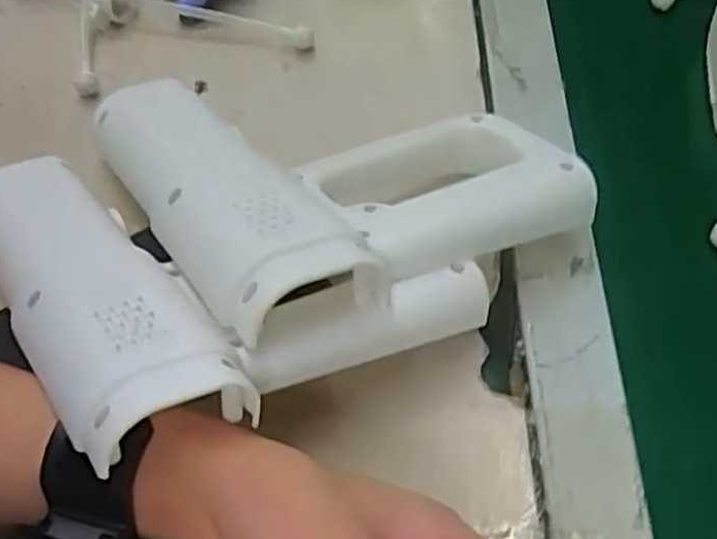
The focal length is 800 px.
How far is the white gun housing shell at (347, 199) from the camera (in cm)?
40.0
